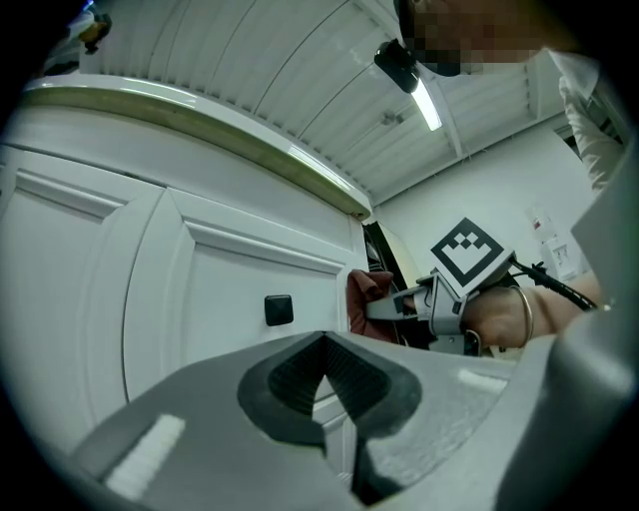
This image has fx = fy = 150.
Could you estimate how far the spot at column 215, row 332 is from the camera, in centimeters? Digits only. 11.5
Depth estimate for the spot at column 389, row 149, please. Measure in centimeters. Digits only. 192.8
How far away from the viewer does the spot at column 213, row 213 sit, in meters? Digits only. 0.138
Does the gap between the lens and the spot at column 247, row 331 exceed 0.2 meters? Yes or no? No.
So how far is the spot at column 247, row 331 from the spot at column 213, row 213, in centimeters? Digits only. 13.0
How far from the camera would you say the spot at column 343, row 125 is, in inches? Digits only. 65.3
